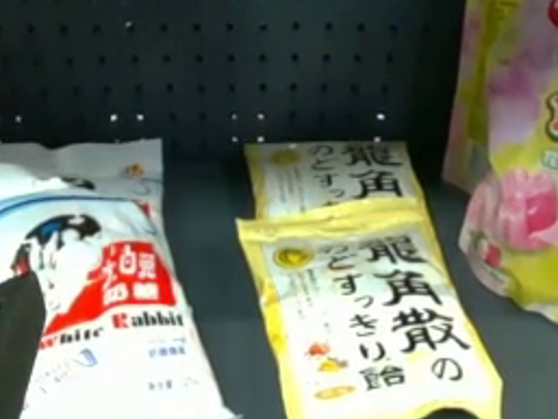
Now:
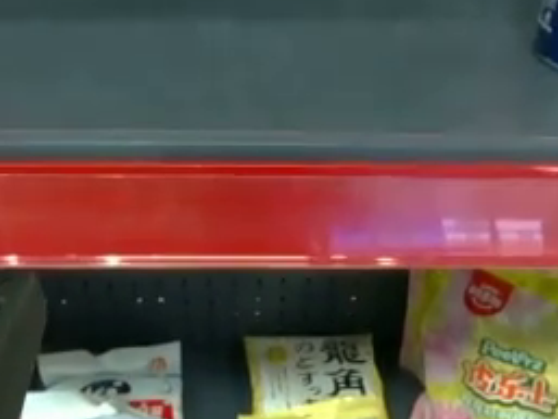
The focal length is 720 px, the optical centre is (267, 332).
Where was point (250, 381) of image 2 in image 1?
[253, 188]
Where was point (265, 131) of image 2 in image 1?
out of view
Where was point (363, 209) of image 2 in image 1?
out of view
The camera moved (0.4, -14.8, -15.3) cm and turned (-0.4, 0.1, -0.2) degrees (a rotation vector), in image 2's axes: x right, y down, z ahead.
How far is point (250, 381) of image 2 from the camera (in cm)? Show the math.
Same point in image 1: (253, 188)
Lens distortion: small
Corrected for the turn = (253, 188) rotated by (0.4, -0.1, 0.2) degrees = (252, 183)
Shift in y = 183 − 381 = -198 px
Pixels from centre = 183 − 332 = -149 px
Depth = (focal length × move down − pixels from centre × move ahead) / shift = (720 × (-14.8) − (-149) × (-15.3)) / (-198) = (-10656 − 2279.7) / (-198) = -12935.7 / (-198) = 65.3 cm
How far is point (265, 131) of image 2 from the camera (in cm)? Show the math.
Same point in image 1: out of view, so can't triangulate
Estimated depth ≈ 26.0 cm
